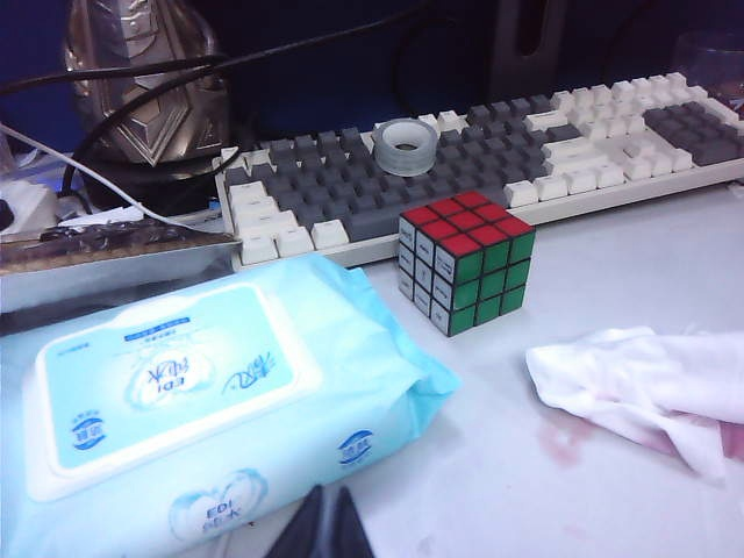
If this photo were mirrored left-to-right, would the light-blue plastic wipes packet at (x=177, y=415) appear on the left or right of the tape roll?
Right.
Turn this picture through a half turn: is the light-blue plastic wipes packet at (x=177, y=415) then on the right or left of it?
Right.
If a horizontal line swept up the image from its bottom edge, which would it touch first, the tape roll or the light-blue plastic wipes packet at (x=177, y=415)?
The light-blue plastic wipes packet.
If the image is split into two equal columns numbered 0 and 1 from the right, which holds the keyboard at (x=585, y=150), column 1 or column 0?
Column 0.
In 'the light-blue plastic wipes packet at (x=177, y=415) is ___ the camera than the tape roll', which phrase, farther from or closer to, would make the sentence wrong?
Farther from.
